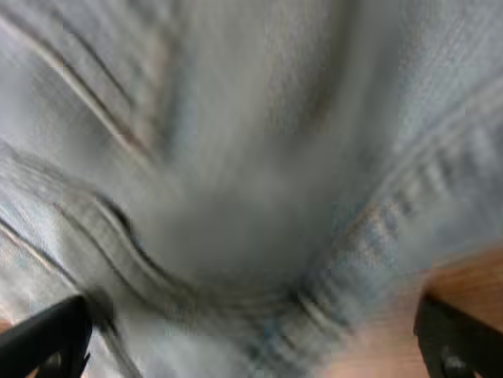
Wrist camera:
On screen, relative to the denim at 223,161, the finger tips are lower.
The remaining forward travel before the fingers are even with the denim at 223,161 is 2.7 centimeters.
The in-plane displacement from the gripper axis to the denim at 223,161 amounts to 1.1 centimeters left and 3.5 centimeters up.
